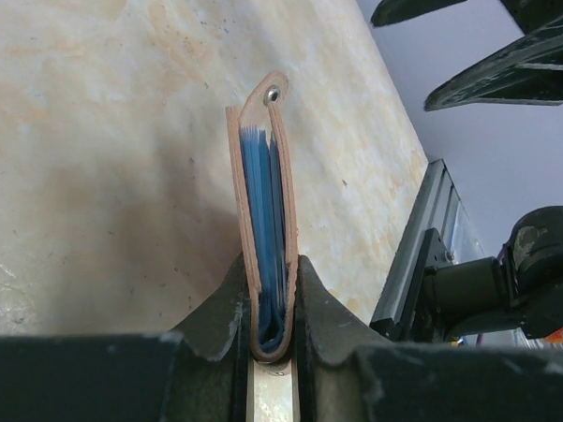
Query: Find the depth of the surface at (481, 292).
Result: approx. 0.333 meters
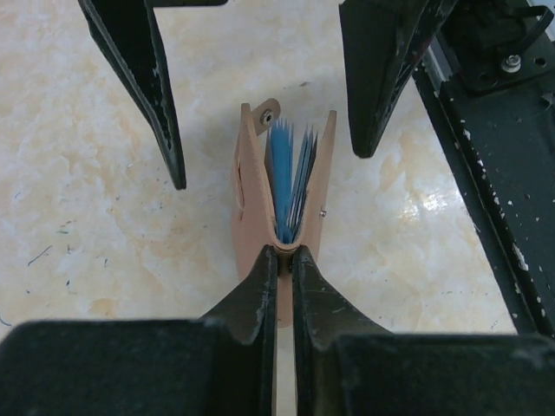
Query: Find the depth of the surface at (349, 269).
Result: approx. 0.259 meters
